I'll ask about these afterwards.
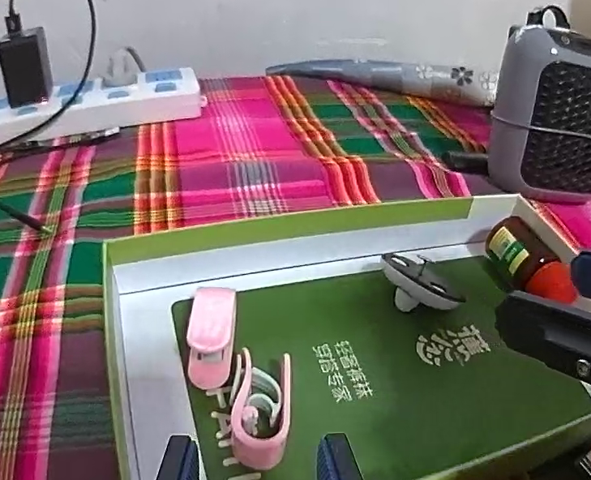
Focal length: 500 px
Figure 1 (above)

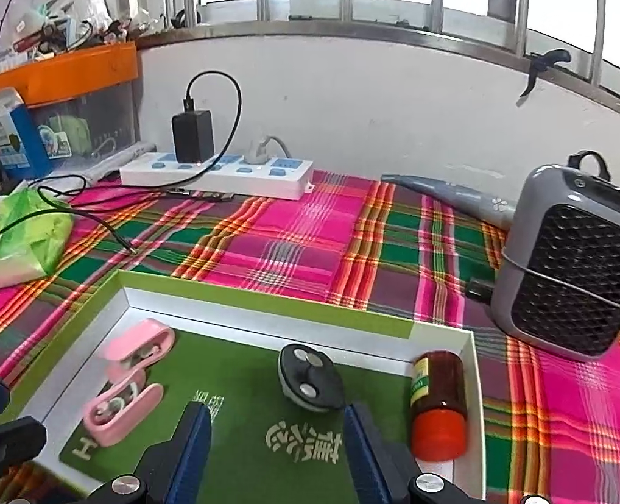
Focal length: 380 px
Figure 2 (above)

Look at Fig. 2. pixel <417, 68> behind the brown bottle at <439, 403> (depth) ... 13.9 inches
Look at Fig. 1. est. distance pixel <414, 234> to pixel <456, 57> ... 21.1 inches
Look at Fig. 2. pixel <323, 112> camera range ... 23.4 inches
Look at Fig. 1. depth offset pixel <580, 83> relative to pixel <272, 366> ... 3.4 inches
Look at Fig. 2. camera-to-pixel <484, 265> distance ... 13.2 inches
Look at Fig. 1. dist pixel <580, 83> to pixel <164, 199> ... 11.6 inches
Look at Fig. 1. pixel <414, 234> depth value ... 10.9 inches
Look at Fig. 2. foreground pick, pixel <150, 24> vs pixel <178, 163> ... pixel <178, 163>
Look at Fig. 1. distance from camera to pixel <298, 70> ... 20.6 inches
